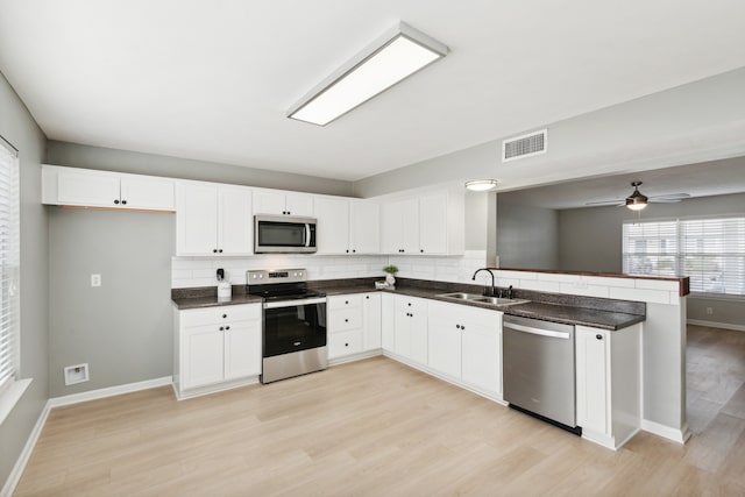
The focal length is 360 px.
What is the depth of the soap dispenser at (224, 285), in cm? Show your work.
Opposite edges: (223, 268), (224, 301)
Real span: about 35.8 cm
Span in the image = sqrt((224 - 223)^2 + (301 - 268)^2) = 33 px
Depth = focal length * real span / span in the image = 360 * 35.8 / 33 = 390.5 cm
